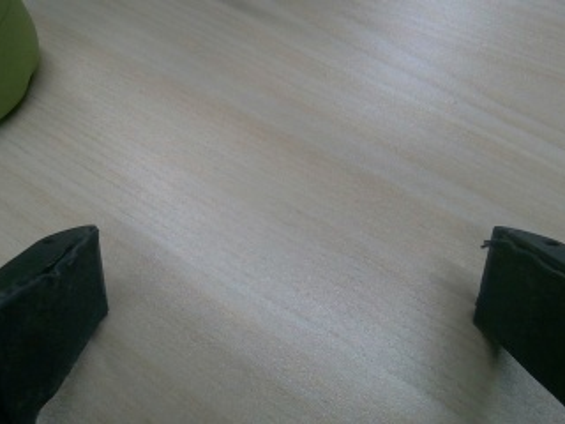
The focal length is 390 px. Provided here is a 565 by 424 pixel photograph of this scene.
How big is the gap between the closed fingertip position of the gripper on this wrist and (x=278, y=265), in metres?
0.012

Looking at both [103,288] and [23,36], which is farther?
[23,36]

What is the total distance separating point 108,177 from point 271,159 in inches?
1.94

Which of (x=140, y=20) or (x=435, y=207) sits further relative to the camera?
(x=140, y=20)

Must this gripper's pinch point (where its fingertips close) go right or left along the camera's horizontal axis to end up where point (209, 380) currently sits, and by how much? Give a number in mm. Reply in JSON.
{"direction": "left", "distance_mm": 18}

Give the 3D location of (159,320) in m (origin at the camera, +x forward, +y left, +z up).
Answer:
(0.095, 0.031, -0.027)

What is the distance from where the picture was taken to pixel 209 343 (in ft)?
0.306

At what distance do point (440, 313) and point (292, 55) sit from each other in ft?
0.321

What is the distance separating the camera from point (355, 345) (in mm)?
96

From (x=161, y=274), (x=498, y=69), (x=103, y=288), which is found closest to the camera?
(x=103, y=288)

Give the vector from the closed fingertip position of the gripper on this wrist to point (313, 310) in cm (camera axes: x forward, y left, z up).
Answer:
(-1.4, -0.8, -1.9)

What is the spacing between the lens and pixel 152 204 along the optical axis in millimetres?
109

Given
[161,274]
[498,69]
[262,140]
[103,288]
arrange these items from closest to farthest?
1. [103,288]
2. [161,274]
3. [262,140]
4. [498,69]

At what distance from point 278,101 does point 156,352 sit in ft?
0.281

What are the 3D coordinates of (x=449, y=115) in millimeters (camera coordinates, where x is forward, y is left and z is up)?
(131, -55, 32)

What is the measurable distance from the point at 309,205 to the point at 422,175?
0.037 m

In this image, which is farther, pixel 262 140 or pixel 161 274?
pixel 262 140

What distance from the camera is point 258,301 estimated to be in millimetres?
99

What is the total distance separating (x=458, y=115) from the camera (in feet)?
0.431

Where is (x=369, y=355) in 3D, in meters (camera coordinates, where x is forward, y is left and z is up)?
(0.095, -0.021, -0.035)

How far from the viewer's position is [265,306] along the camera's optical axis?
99mm

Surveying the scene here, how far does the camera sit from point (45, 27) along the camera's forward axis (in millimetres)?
139

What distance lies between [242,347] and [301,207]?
4.2cm

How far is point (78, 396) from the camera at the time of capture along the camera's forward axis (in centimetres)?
8.5

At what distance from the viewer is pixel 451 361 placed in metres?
0.097

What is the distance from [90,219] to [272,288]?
0.180ft

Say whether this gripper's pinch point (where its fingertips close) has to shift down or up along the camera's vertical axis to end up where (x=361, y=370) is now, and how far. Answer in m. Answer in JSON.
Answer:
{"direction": "down", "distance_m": 0.032}
